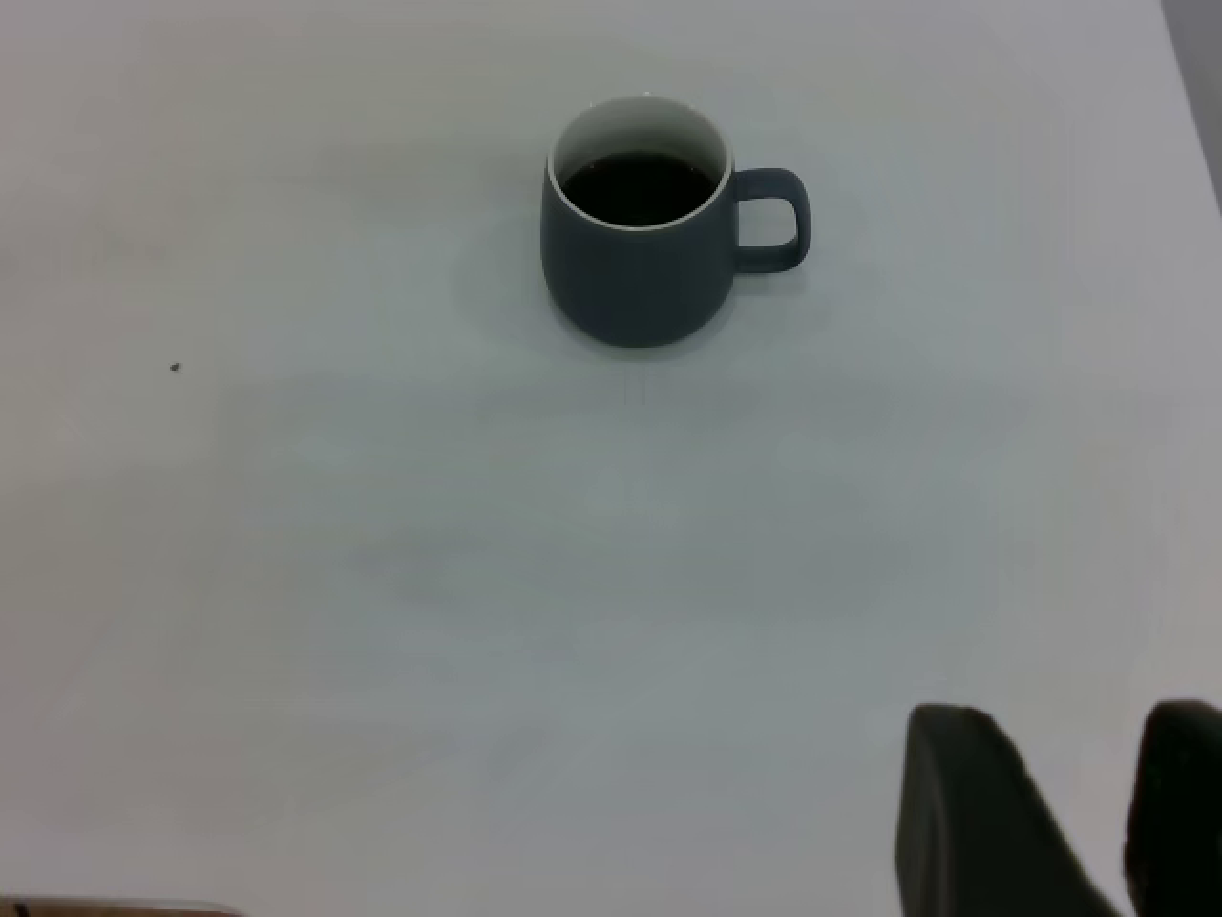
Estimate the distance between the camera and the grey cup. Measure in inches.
20.0in
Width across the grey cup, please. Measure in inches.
4.0in
